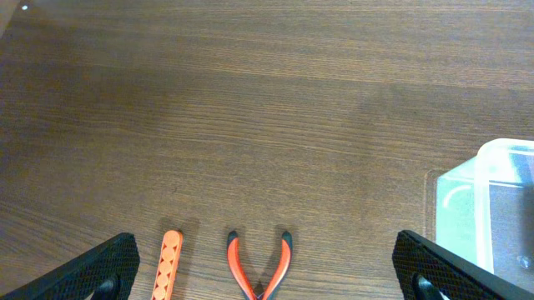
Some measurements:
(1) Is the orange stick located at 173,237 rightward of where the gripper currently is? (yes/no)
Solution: No.
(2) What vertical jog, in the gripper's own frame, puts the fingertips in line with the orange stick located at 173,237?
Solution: 14.9 cm down.
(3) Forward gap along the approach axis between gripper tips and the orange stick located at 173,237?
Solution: 15.8 cm.
